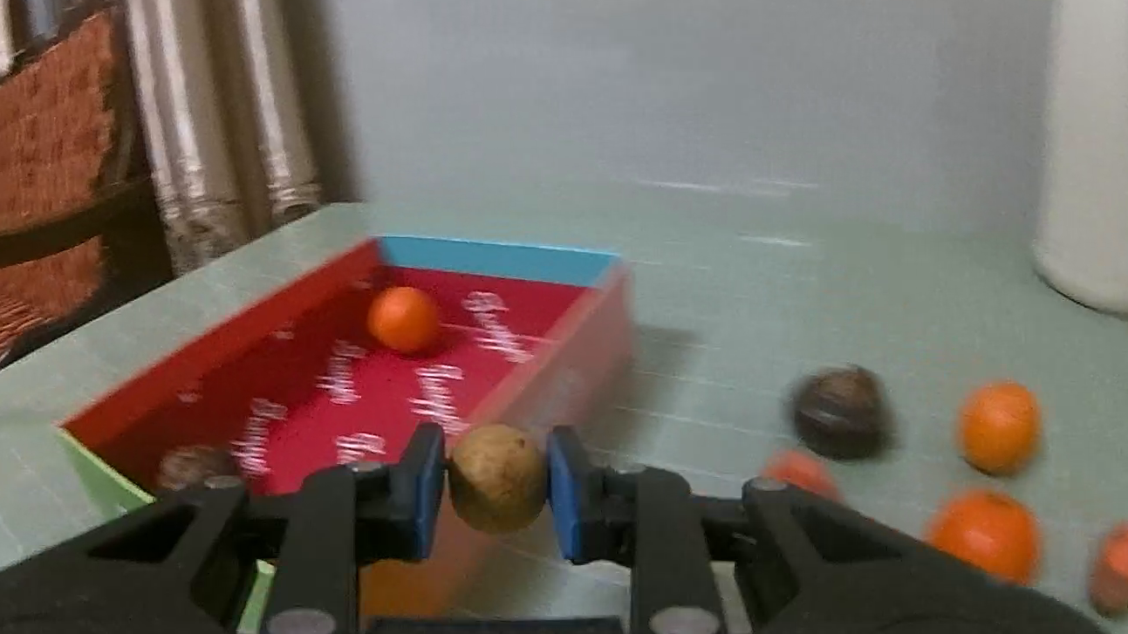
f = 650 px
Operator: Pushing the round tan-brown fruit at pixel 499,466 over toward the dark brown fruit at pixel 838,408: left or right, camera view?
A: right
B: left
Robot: A
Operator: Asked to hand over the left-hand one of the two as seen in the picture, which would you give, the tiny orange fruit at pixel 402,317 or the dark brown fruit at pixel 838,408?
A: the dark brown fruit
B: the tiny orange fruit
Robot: B
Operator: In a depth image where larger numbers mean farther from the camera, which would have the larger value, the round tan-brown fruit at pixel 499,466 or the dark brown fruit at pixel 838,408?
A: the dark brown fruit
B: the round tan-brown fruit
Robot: A
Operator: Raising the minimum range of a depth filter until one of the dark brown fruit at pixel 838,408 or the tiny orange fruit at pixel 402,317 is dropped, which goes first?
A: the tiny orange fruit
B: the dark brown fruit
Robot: B
